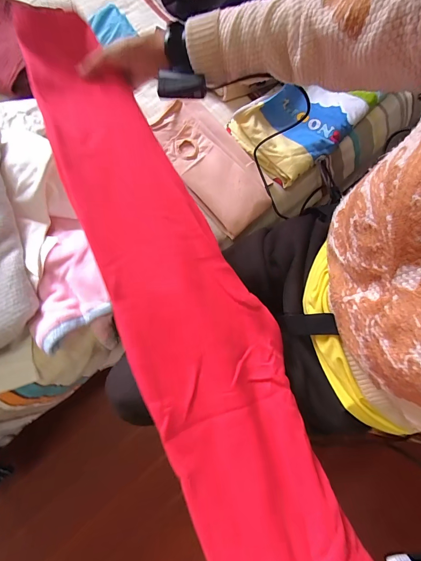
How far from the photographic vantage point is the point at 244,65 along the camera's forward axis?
15.33 inches

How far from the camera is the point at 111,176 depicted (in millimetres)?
420

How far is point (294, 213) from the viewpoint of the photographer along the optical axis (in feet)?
2.148

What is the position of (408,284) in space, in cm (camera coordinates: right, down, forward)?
(16.6, 0.1, 25.5)

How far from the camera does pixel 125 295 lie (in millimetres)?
384

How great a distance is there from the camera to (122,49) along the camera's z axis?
41.9 centimetres

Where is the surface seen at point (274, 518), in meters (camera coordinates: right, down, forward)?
(0.074, 0.274, 0.368)

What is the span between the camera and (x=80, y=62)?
438 mm

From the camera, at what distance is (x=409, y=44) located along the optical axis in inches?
9.59

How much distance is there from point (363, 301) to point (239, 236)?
0.297 m

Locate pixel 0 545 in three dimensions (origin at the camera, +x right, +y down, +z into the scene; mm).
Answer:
(-532, 661, 782)

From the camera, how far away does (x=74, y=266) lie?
1.642 feet

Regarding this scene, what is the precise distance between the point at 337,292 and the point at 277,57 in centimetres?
30.4

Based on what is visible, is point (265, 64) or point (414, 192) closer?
point (414, 192)

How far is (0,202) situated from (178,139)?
34.1cm

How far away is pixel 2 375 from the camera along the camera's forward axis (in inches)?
19.16

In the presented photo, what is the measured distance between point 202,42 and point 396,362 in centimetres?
44.2

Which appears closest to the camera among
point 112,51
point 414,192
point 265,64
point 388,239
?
point 414,192

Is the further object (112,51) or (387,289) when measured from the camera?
(112,51)

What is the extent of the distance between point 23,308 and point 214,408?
1.083 feet

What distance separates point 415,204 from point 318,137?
441 millimetres

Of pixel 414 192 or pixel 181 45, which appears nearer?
pixel 414 192

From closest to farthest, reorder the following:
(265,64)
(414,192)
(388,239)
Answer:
1. (414,192)
2. (388,239)
3. (265,64)
